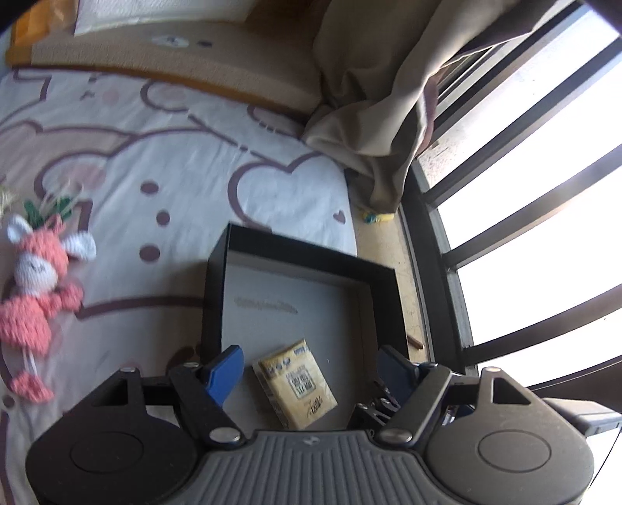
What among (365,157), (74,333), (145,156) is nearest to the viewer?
(74,333)

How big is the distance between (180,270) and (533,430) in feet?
0.89

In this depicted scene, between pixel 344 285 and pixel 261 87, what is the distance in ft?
1.09

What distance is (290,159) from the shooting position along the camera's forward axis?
1.217 ft

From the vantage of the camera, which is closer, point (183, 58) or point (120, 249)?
point (120, 249)

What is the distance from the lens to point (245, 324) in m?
0.27

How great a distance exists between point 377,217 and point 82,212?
0.39 meters

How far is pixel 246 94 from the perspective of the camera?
385 mm

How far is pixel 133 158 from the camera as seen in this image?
0.25 m

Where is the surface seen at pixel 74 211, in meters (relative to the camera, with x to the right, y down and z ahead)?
(-0.227, -0.062, 0.206)

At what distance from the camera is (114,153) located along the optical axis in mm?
242

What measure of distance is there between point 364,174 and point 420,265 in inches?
6.54

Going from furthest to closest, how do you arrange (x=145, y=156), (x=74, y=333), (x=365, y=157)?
(x=365, y=157)
(x=145, y=156)
(x=74, y=333)

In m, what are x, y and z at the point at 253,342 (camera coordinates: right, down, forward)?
(-0.054, 0.062, 0.268)

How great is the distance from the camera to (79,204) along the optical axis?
0.21m

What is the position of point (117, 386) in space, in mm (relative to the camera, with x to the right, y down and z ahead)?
(-61, 35, 73)

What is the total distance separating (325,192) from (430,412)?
352mm

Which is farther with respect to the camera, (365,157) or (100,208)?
(365,157)

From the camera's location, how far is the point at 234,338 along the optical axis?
259 mm

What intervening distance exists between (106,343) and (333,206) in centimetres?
31.4

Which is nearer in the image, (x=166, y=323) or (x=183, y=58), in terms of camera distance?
(x=166, y=323)

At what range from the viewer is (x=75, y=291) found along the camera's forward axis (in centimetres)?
19.1

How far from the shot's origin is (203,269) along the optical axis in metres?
0.27
